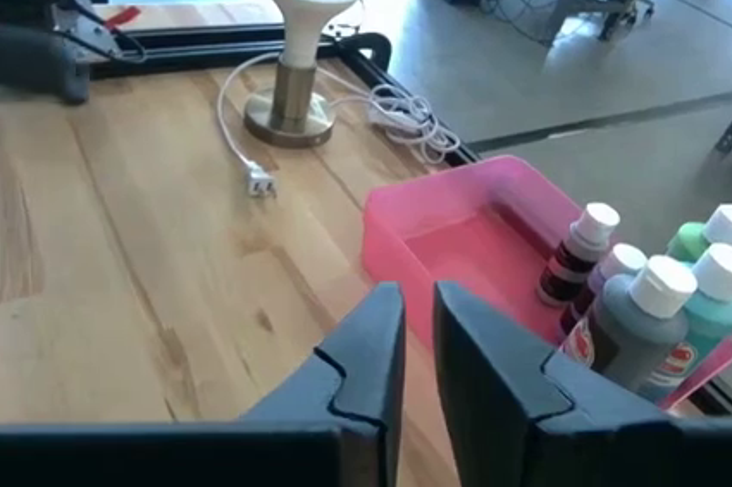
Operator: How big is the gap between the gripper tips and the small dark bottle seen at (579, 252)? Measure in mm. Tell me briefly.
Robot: 377 mm in a straight line.
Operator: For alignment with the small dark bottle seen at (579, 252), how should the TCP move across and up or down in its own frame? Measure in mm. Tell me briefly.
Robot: It's 154 mm to the right and 133 mm down.
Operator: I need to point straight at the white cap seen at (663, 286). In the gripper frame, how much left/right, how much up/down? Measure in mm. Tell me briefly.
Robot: Shift 140 mm to the right and 83 mm down.
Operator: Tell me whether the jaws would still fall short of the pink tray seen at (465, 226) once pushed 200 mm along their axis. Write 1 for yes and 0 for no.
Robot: 1
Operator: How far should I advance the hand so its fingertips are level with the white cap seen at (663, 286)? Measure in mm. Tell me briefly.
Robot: 165 mm ahead.
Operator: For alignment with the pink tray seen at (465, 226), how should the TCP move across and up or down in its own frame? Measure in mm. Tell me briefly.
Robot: It's 77 mm to the right and 150 mm down.
